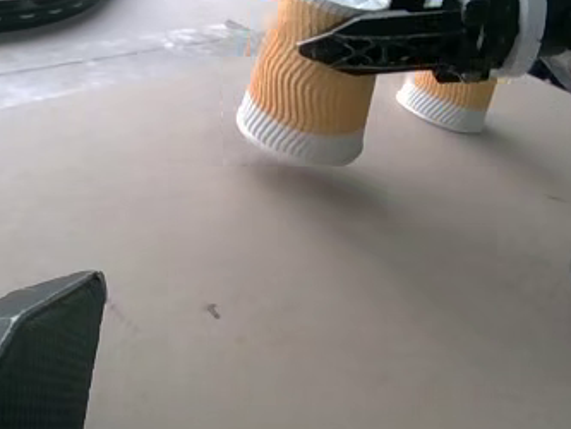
distance camera to pixel (479, 328): 11.8 inches.
more remote of pixel (52, 153) and pixel (316, 325): Pixel (52, 153).
measured depth of pixel (52, 220): 10.8 inches.
pixel (107, 18) range from camera: 20.1 inches.
